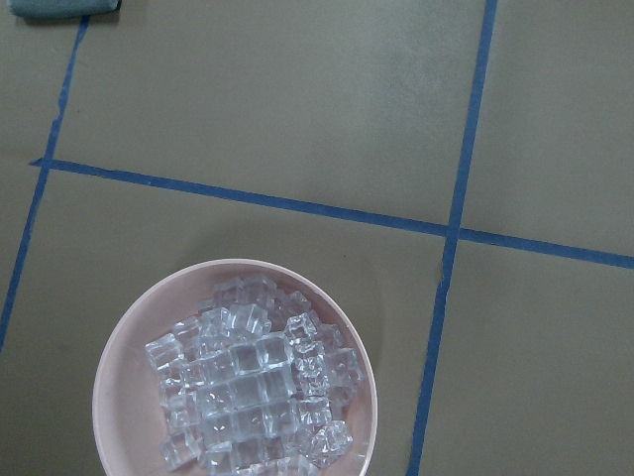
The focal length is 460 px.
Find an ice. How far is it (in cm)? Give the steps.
Pixel: (181, 448)
Opposite edges: (164, 456), (197, 439)
Apparent span = sqrt((197 - 164)^2 + (456 - 439)^2) = 37 px
Physical span ≈ 3.0 cm
Depth = focal length * physical span / apparent span = 460 * 3.0 / 37 = 37.3 cm
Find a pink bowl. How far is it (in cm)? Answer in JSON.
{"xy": [129, 421], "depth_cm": 35.3}
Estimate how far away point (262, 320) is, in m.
0.354
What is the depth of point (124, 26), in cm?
47.2
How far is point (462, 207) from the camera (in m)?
0.407
